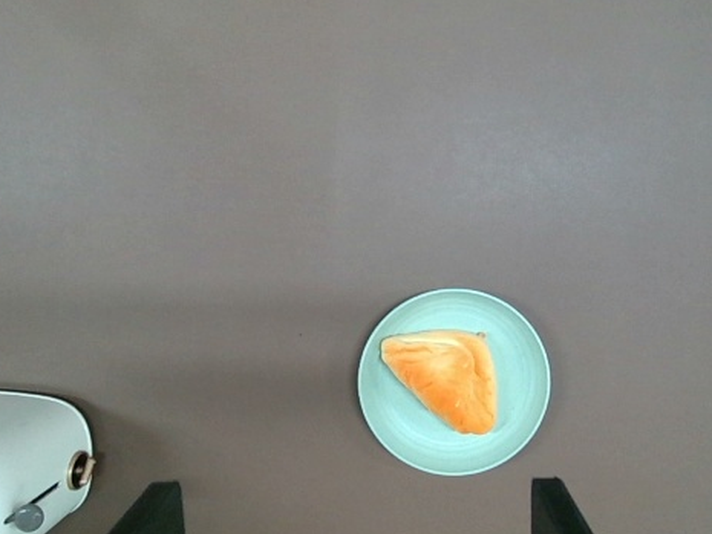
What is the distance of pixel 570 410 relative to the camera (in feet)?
2.047

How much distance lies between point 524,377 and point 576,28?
37.0 centimetres

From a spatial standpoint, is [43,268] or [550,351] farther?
[43,268]

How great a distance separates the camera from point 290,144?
0.631m

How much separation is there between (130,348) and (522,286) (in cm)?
43.0

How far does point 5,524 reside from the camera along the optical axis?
1.724 ft

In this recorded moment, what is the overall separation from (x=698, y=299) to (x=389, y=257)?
0.335 metres

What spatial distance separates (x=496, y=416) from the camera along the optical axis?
2.008ft

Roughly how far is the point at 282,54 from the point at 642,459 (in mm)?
584

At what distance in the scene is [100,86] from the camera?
644 millimetres

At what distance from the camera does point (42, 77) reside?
649 mm

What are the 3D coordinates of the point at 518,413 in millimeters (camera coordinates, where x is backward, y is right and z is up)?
(-618, 174, -158)

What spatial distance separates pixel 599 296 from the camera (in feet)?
2.012

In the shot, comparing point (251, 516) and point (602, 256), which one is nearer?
point (602, 256)

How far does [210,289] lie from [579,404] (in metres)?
0.419

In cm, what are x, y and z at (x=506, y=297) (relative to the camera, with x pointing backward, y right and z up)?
(-62.1, 16.1, -3.3)

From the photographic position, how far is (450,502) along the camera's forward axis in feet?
2.106

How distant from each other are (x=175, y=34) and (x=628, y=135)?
19.18 inches

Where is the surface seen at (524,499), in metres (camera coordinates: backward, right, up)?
(-0.635, 0.186, -0.258)

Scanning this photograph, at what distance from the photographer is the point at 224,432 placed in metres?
0.658
